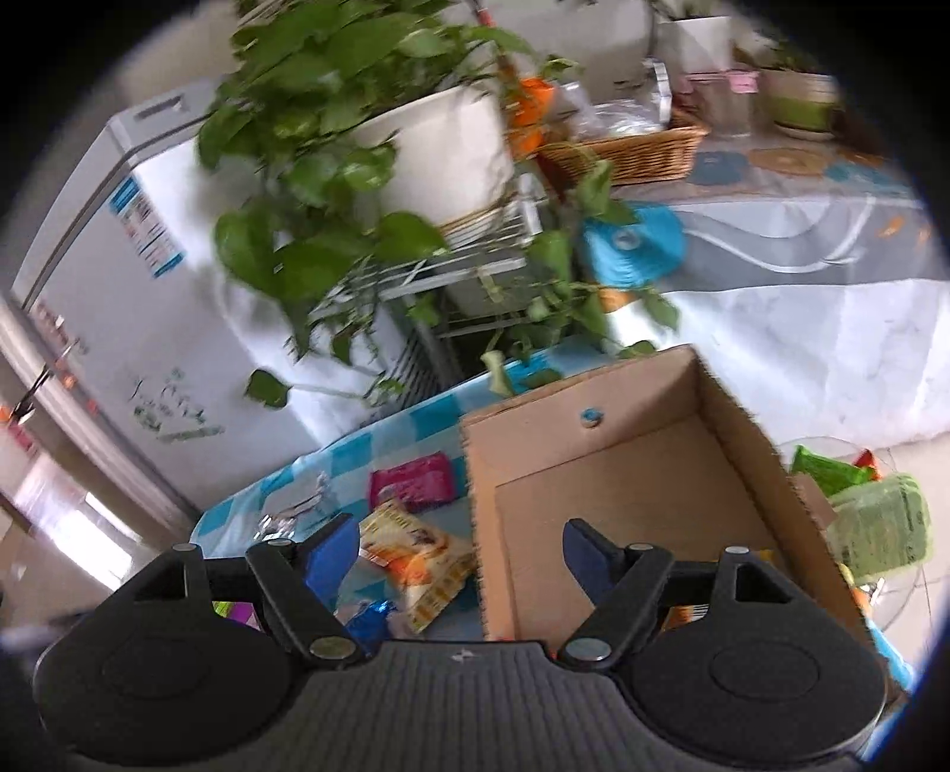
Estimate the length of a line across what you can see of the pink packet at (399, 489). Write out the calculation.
Real span: about 9.0 cm
Opposite edges: (368, 498), (456, 474)
Span in pixels = sqrt((456 - 368)^2 + (498 - 474)^2) = 91 px
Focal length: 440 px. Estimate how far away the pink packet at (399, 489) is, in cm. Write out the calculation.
Depth = focal length * real span / span in pixels = 440 * 9.0 / 91 = 43.5 cm
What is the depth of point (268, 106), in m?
0.266
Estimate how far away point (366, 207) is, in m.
0.333
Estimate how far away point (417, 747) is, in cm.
3.7
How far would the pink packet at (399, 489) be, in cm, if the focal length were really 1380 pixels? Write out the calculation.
Depth = focal length * real span / span in pixels = 1380 * 9.0 / 91 = 136.5 cm
